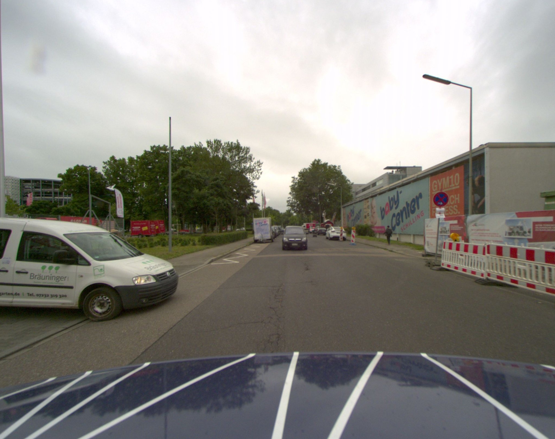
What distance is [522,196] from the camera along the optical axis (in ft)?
52.6

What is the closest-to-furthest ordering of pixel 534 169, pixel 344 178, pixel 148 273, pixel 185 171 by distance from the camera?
pixel 148 273
pixel 534 169
pixel 185 171
pixel 344 178

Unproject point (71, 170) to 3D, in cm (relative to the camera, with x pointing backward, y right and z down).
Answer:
(-6957, -5298, -1254)

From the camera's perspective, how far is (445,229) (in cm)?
1063

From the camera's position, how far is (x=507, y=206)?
16057 mm

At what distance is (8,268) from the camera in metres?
4.75

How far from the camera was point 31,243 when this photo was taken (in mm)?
4828

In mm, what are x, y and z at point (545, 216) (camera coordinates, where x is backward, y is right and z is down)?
(-6329, 7490, -86)

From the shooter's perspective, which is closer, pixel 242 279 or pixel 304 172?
pixel 242 279

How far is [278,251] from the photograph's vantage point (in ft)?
53.4

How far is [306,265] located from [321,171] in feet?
214

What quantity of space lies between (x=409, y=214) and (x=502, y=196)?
12499 mm

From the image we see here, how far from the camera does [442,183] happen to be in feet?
72.5

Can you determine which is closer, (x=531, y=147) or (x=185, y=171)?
(x=531, y=147)

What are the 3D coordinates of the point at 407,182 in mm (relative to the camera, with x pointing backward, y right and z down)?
(-28626, 15663, -4396)

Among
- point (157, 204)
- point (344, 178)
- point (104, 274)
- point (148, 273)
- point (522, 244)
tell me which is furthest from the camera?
point (344, 178)

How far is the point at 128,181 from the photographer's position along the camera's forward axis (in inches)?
3066

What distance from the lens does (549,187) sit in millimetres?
15955

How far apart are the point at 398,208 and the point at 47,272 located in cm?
3339

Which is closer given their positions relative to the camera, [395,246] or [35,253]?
[35,253]

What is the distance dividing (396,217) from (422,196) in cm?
687

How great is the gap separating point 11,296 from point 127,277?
176 cm

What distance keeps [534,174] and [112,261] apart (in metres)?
24.2
